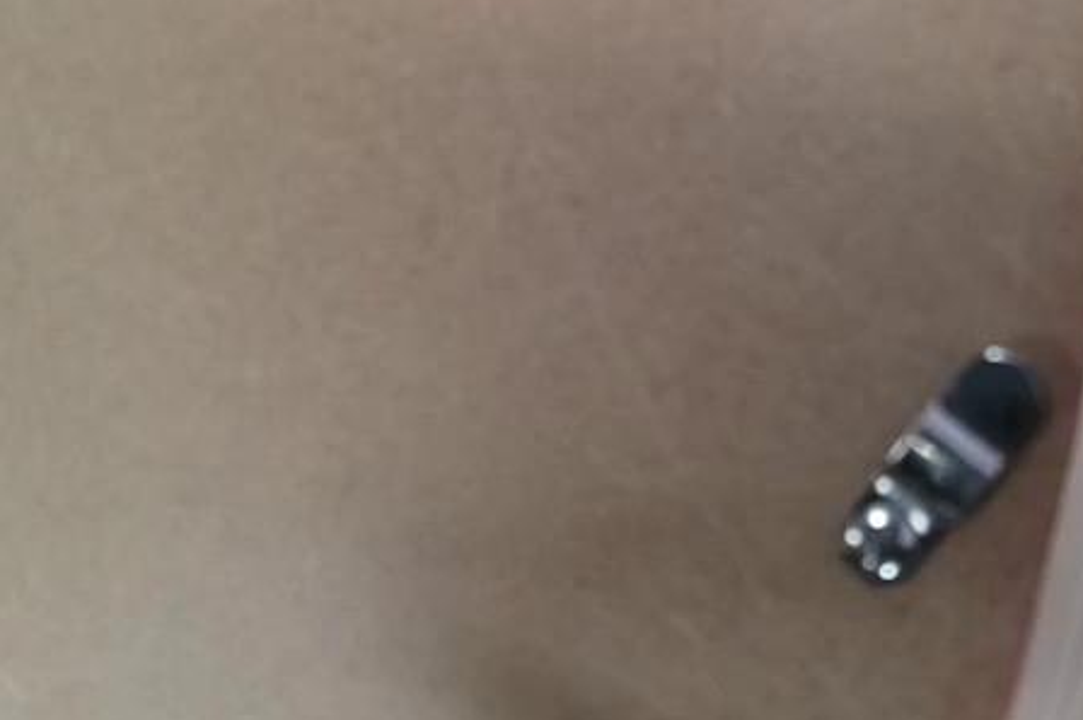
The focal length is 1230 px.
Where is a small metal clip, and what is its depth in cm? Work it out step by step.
Location: (958, 448)
Endpoints: (854, 566), (1029, 369)
Size in the image = sqrt((1029 - 854)**2 + (566 - 369)**2) = 264 px
Actual size ~ 2.2 cm
Depth = focal length * actual size / size in the image = 1230 * 2.2 / 264 = 10.2 cm
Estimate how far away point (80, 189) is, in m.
0.140
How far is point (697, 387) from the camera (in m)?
0.111
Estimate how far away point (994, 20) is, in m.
0.102
